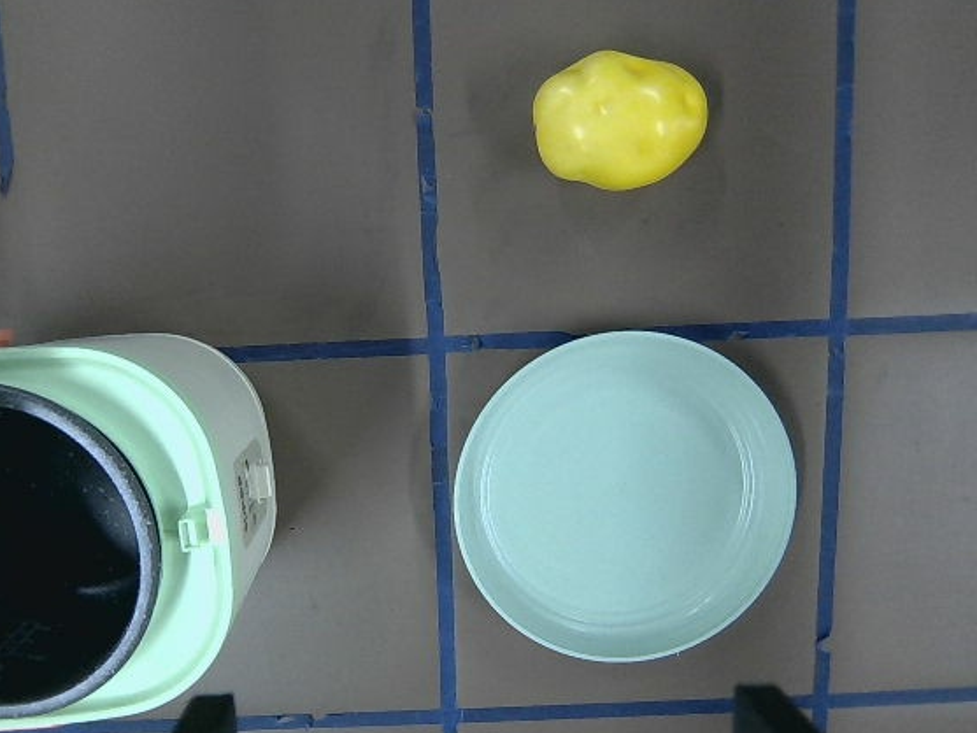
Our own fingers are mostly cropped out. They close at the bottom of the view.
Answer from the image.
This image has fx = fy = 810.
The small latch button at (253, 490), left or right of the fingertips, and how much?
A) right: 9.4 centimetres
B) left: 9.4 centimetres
B) left: 9.4 centimetres
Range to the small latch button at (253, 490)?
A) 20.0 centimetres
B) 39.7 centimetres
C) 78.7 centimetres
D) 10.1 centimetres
B) 39.7 centimetres
